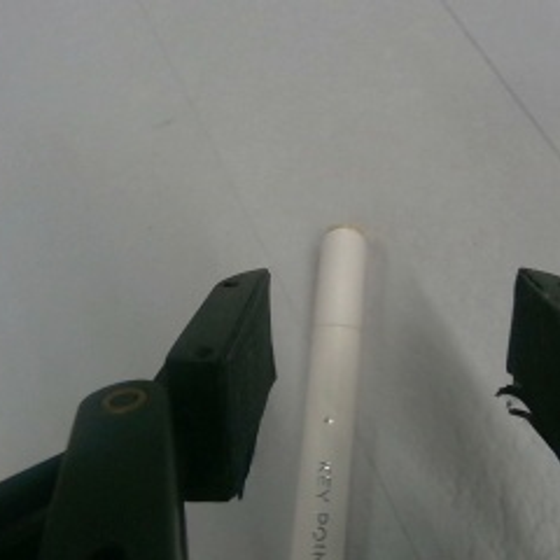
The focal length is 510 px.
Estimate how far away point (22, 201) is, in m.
0.159
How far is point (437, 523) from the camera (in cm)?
12.7
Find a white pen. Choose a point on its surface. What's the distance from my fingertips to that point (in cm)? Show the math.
Where the fingertips would meet: at (386, 308), depth ≈ 11.2 cm
White pen: at (332, 386), depth ≈ 12.6 cm
Forward = object depth − fingertip depth = 12.6 − 11.2 = 1.4 cm
Right of the fingertips ≈ -1.2 cm
Down from the fingertips ≈ 2.0 cm
Total distance = √(forward² + right² + down²) = √(1.4² + (-1.2)² + 2.0²) = 2.7 cm
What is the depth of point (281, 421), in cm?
13.6
